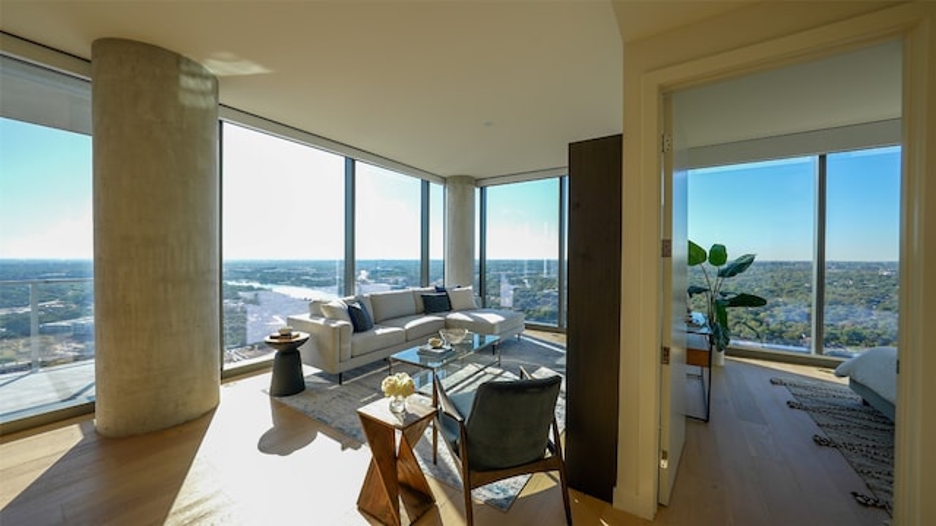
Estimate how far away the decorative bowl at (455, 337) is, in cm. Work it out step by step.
Endpoints: (439, 333), (468, 332)
Physical size ≈ 31.5 cm
Apparent size = sqrt((468 - 439)^2 + (333 - 332)^2) = 29 px
Focal length ≈ 340 px
Distance from the camera = focal length * physical size / apparent size = 340 * 31.5 / 29 = 369.3 cm
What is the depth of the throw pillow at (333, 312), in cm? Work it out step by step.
Endpoints: (321, 310), (347, 310)
Physical size ≈ 29.5 cm
Apparent size = 347 - 321 = 26 px
Distance from the camera = focal length * physical size / apparent size = 340 * 29.5 / 26 = 385.8 cm
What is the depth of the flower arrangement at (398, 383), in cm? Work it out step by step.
Endpoints: (380, 385), (415, 385)
Physical size ≈ 18.2 cm
Apparent size = 415 - 380 = 35 px
Distance from the camera = focal length * physical size / apparent size = 340 * 18.2 / 35 = 176.8 cm
